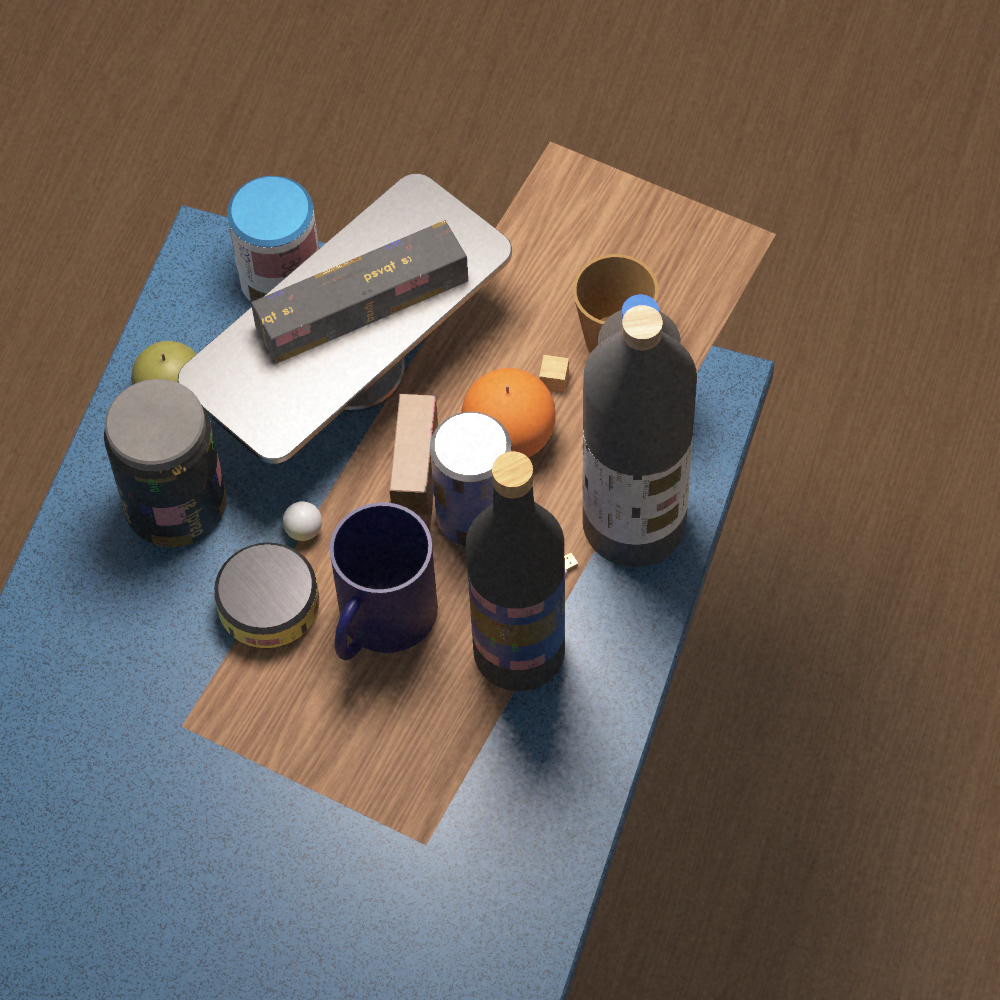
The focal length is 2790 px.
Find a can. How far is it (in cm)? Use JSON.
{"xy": [465, 469], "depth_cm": 224.9}
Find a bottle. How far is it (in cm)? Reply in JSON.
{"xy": [516, 582], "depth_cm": 212.2}
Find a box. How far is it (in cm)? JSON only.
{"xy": [414, 455], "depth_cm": 231.5}
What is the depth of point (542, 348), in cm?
244.7
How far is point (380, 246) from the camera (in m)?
2.391
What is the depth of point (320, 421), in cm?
230.8
